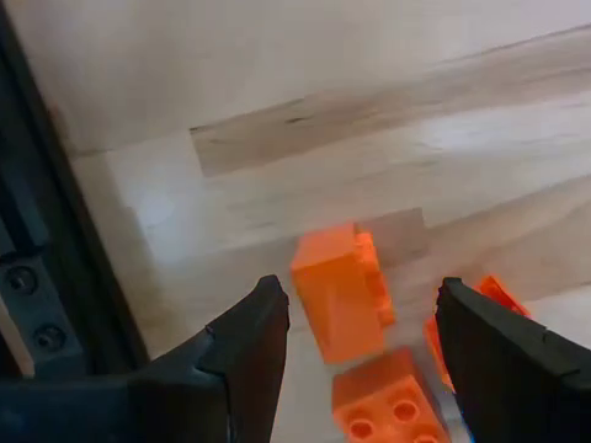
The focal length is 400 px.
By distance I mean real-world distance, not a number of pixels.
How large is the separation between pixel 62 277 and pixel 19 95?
57 mm

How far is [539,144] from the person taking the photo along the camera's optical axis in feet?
0.40

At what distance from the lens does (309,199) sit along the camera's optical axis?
13.8 centimetres

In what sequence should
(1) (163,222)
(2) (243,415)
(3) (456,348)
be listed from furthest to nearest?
1. (1) (163,222)
2. (3) (456,348)
3. (2) (243,415)

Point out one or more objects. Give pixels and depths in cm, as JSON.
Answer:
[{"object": "dark metal frame rail", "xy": [4, 211], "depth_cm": 12.7}, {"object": "pale wooden table", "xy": [447, 135], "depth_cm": 12.6}]

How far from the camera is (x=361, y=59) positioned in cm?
12.4

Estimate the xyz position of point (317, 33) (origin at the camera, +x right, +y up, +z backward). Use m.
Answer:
(0.007, 0.058, -0.124)

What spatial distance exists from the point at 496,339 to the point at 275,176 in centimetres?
8.8

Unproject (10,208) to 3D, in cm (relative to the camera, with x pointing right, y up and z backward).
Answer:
(-8.6, 0.4, -12.7)

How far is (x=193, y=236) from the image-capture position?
0.15 meters

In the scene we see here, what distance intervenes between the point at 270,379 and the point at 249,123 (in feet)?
0.27

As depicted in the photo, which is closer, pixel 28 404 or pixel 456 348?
pixel 28 404

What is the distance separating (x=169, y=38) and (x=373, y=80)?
2.61 inches

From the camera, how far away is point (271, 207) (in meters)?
0.14

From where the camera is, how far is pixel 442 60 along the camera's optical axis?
0.12m

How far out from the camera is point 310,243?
13.0 cm

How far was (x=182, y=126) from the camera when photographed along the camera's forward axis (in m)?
0.14

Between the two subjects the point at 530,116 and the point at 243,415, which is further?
the point at 530,116
